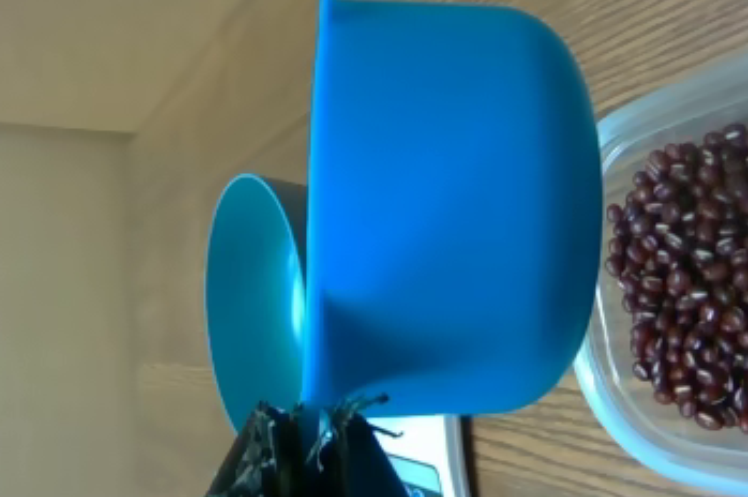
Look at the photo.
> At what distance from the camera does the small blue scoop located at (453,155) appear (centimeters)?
About 9.4 cm.
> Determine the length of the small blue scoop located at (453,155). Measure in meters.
It measures roughly 0.061 m.
